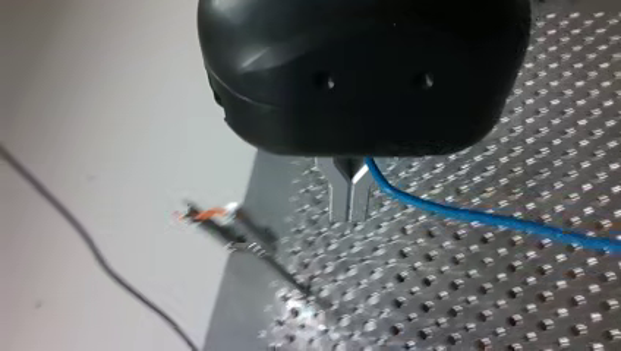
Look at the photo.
Can you tell how far the spot at pixel (312,217) is from the camera in cm?
Answer:
38.9 cm.
If I'm looking through this camera, how far away is the spot at pixel (402,274) in cm?
Answer:
34.9 cm.
Which one is closer to the lens, the spot at pixel (135,148) or the spot at pixel (371,313), in this image?
Answer:
The spot at pixel (371,313).
Is the distance from the camera to the spot at pixel (73,29) greater than the distance to the spot at pixel (302,244)? Answer yes or no.
Answer:
Yes.
Depth estimate for the spot at pixel (510,161), please. Give it in cm.
Answer:
36.7 cm.
